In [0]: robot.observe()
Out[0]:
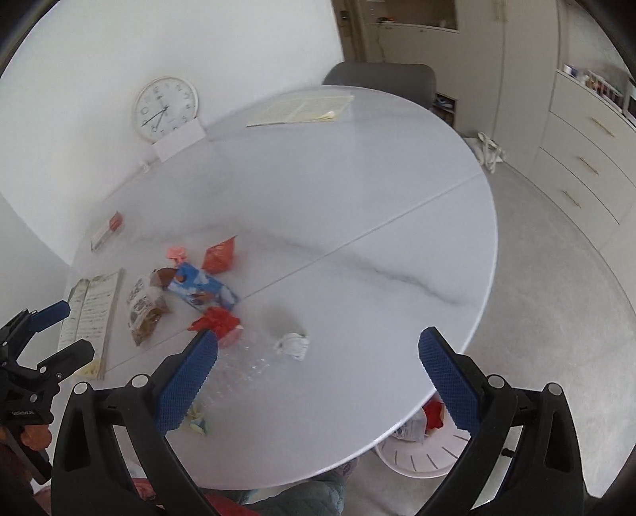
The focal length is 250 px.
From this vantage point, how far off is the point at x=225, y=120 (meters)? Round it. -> Looks like 0.77 m.
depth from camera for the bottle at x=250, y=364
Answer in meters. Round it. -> The depth is 0.28 m.
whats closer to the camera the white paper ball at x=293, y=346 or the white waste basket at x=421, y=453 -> The white paper ball is closest.
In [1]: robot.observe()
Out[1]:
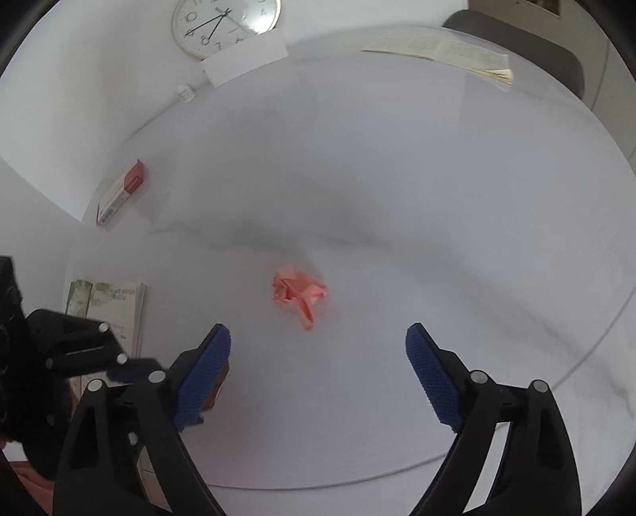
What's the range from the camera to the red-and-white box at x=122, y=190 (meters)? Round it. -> Roughly 0.33 m from the viewpoint.
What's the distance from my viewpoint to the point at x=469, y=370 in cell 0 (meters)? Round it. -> Estimated at 0.07 m.
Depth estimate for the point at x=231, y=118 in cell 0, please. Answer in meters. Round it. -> Roughly 0.76 m.
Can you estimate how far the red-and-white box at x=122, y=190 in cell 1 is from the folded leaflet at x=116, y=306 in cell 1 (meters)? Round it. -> I get 0.22 m.
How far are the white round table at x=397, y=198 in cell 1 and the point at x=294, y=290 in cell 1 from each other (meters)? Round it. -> I'd say 0.12 m.
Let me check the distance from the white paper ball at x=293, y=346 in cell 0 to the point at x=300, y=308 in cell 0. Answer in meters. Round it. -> I'd say 0.07 m.
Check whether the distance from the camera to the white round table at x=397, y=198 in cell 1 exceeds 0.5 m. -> no
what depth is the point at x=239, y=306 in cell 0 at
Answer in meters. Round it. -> Maybe 0.32 m.
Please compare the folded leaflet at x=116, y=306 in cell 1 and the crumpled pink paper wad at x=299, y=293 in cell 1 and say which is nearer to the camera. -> The crumpled pink paper wad is the nearer one.
